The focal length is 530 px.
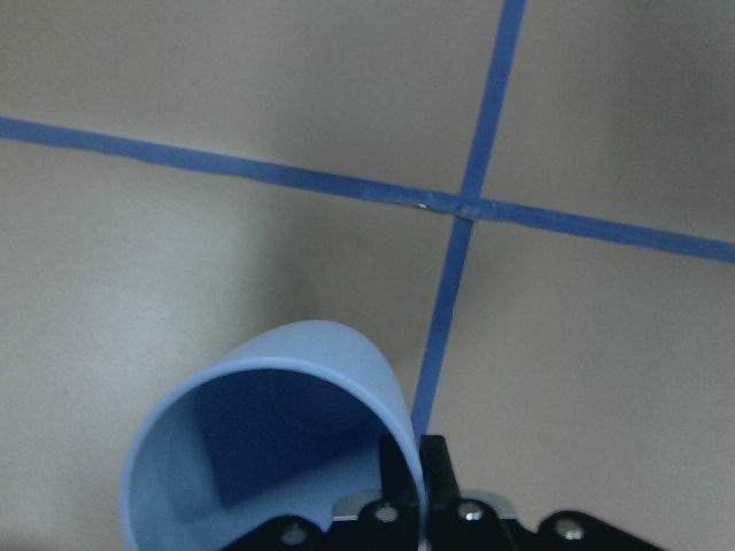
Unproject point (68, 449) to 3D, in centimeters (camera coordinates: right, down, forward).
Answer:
(-15.3, 8.7, 26.8)

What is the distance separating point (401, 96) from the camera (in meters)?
0.25

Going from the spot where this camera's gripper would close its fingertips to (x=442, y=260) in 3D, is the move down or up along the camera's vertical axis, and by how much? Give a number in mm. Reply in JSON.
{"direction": "up", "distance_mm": 66}

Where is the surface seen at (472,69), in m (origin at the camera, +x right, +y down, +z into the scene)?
(0.047, -0.096, 0.246)

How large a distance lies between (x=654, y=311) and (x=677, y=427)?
0.06m

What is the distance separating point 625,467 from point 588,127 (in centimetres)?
17.2

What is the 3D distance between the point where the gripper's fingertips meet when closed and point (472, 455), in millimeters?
122

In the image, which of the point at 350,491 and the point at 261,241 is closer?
the point at 350,491

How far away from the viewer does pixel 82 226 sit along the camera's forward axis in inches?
9.98

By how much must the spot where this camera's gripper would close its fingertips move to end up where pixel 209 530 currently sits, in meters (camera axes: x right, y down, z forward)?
(-0.062, 0.021, 0.004)

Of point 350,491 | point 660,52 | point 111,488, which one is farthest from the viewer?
point 111,488

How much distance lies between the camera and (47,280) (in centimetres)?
25.7

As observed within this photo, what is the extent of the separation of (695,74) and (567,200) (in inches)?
3.23

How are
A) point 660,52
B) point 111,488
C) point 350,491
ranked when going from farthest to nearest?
point 111,488 > point 660,52 > point 350,491

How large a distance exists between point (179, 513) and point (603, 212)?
219mm

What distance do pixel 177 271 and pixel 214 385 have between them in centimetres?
8.4

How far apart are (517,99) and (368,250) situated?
0.326 feet

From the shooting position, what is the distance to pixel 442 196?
0.25m

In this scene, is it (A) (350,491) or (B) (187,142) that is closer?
(A) (350,491)

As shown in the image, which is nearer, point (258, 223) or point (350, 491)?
point (350, 491)

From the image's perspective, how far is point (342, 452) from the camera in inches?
8.98

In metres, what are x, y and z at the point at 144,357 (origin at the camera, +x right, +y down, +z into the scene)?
(-0.111, 0.039, 0.262)

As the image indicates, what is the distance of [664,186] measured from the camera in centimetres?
25.4

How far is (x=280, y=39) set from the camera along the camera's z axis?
0.24 m

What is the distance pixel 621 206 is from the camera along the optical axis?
0.26 m

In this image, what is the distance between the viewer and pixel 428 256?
25.7 centimetres

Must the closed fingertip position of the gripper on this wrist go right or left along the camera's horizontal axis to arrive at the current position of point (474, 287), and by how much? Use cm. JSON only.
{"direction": "right", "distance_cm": 3.8}
